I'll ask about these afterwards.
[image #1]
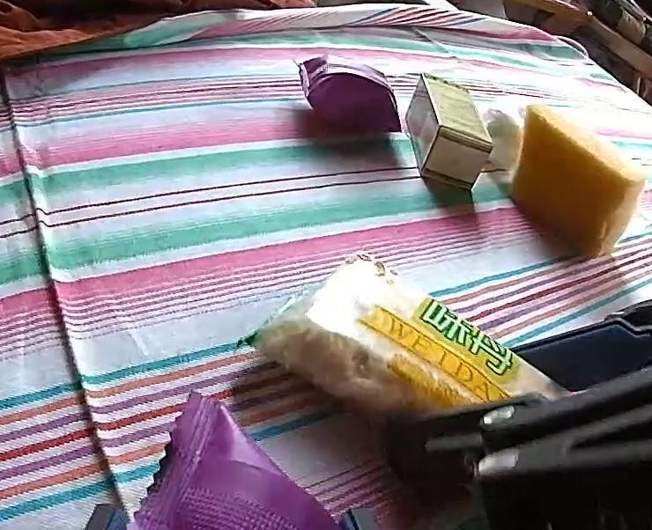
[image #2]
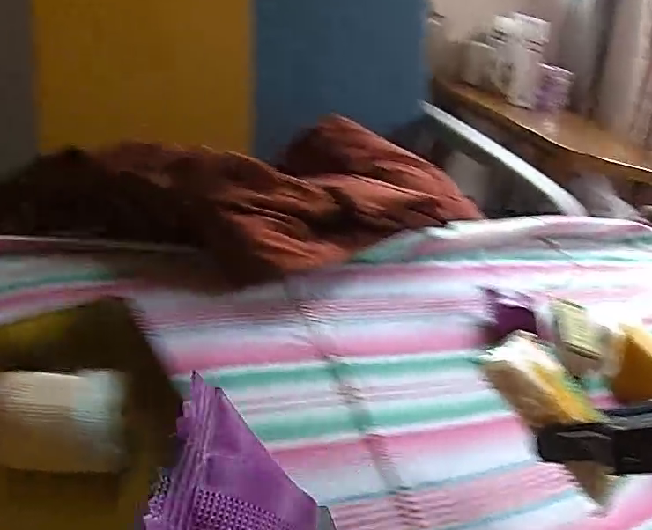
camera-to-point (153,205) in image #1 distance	20.1 cm
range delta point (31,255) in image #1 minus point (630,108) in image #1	-40.3 cm
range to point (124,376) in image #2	30.0 cm
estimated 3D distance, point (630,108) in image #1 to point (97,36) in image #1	58.1 cm
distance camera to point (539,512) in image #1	6.8 cm
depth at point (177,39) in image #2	87.7 cm
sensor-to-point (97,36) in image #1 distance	27.1 cm
